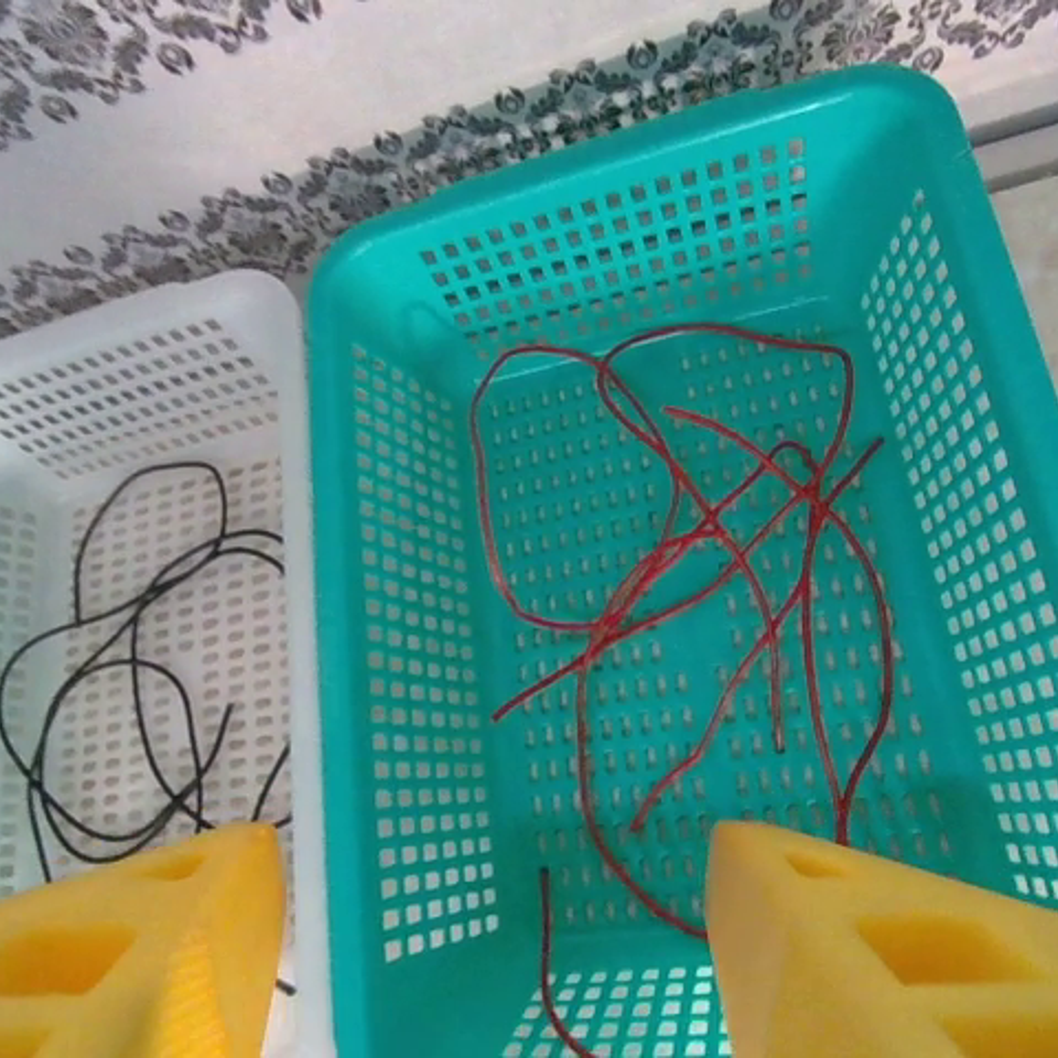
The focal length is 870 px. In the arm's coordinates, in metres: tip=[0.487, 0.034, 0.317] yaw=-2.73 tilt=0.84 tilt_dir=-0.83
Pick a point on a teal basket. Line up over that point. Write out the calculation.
Teal basket: pixel (814, 210)
Where the gripper would land: (736, 845)
Offset right in the image ≈ 0.062 m
Offset up in the image ≈ 0.257 m
Image right, in the arm's axes = (cos(yaw), sin(yaw)) = (cos(-2.73), sin(-2.73)) = (-0.916, -0.400)
Image up, in the arm's axes = (-sin(yaw), cos(yaw)) = (0.400, -0.916)
Move = offset right * image right + offset up * image up = 0.062 * (-0.916, -0.400) + 0.257 * (0.400, -0.916) = (0.046, -0.260) m
Target = tip + move = (0.487, 0.034) + (0.046, -0.260) = (0.533, -0.226) m
Length of the move = sqrt(0.046^2 + (-0.260)^2) = 0.264 m
Lined up already (within 0.02 m)? 0.264 >= 0.02, so no
